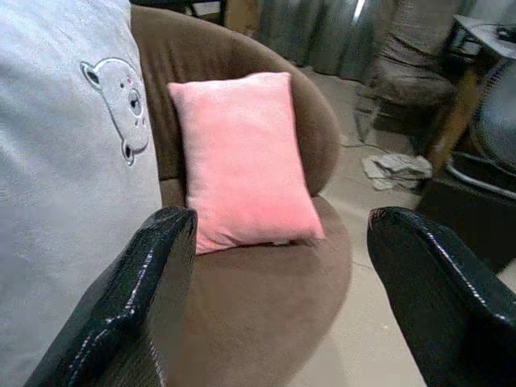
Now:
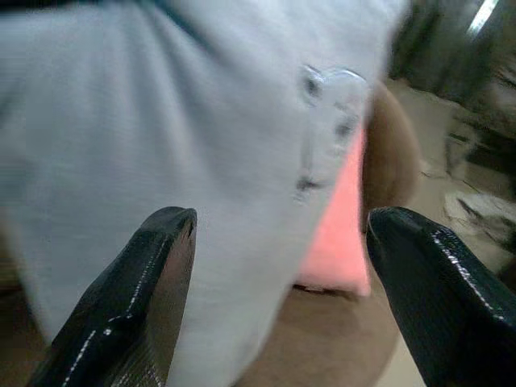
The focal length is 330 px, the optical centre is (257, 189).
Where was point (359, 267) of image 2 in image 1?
[312, 215]
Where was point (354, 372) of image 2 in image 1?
[325, 297]
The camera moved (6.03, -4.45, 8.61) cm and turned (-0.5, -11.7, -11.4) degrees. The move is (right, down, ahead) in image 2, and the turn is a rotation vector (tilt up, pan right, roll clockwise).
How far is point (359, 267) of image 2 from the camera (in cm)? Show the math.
In image 1: (312, 215)
Lens distortion: small
Corrected for the turn = (312, 215) rotated by (0.5, 11.7, 11.4) degrees = (378, 231)
Shift in y = 231 - 267 = -36 px
Pixels from centre = 231 - 189 = 42 px
Depth = (focal length * move down - pixels from centre * move ahead) / shift = (330 * (-4.45) - 42 * 8.61) / (-36) = (-1468.5 - 361.62) / (-36) = -1830.12 / (-36) = 50.8 cm
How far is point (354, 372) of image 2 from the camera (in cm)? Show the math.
In image 1: (325, 297)
Lens distortion: small
Corrected for the turn = (325, 297) rotated by (0.5, 11.7, 11.4) degrees = (374, 319)
Shift in y = 319 - 372 = -53 px
Pixels from centre = 319 - 189 = 130 px
Depth = (focal length * move down - pixels from centre * move ahead) / shift = (330 * (-4.45) - 130 * 8.61) / (-53) = (-1468.5 - 1119.3) / (-53) = -2587.8 / (-53) = 48.8 cm
